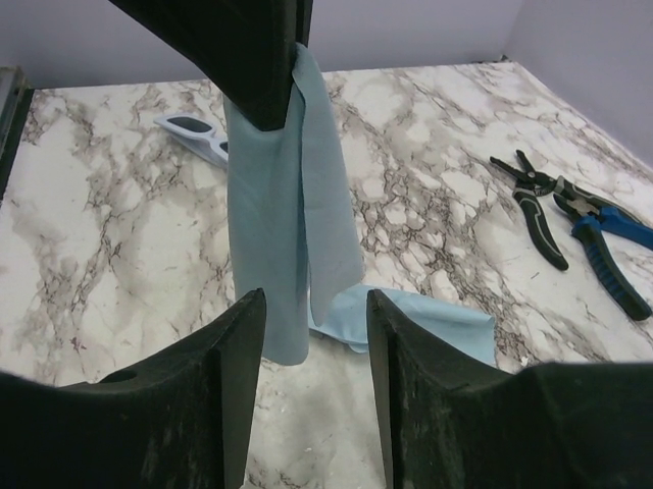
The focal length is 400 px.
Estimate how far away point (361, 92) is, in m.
0.549
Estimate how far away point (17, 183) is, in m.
0.382
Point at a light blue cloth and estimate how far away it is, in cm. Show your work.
Location: (293, 239)
Edge pixels: (227, 214), (350, 197)
Size in pixels = √((350 - 227)² + (214 - 197)²) = 124 px
Actual size ≈ 4.6 cm
Depth = focal length × actual size / size in pixels = 400 × 4.6 / 124 = 14.8 cm
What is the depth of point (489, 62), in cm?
71.3
